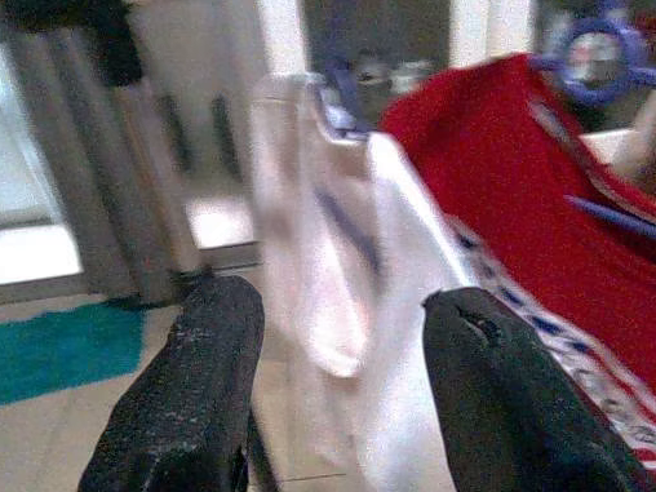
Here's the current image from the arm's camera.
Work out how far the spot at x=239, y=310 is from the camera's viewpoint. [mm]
85 millimeters.
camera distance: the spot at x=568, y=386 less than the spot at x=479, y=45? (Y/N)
Y.
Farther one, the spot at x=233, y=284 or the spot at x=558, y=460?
The spot at x=233, y=284.
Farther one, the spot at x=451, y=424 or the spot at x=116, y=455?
The spot at x=451, y=424.
